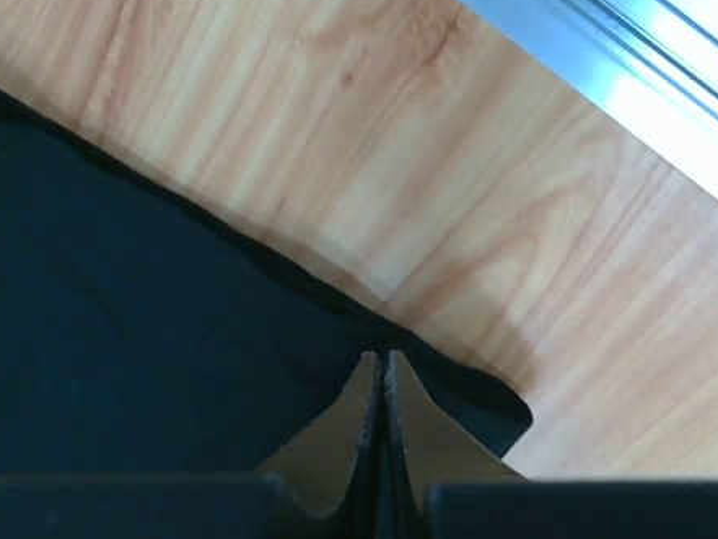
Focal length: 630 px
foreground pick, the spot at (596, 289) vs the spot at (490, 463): The spot at (490, 463).
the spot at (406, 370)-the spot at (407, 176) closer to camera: The spot at (406, 370).
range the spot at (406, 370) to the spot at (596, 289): 7.9 centimeters.
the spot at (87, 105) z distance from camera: 20.7 centimeters.
